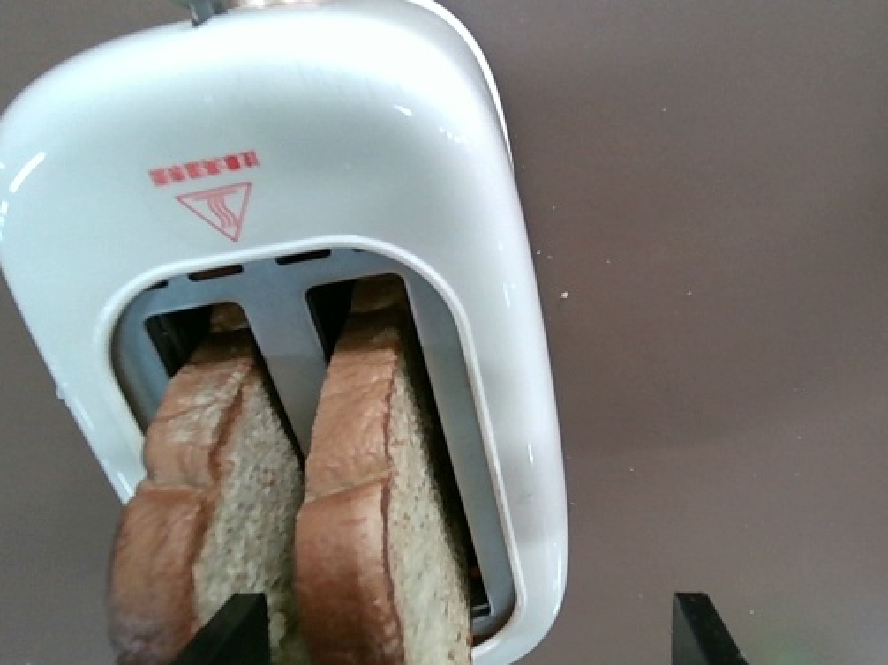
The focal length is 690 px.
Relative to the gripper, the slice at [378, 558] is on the left.
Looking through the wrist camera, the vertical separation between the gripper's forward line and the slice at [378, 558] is 2 centimeters up.
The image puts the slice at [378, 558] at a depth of 13 centimeters.
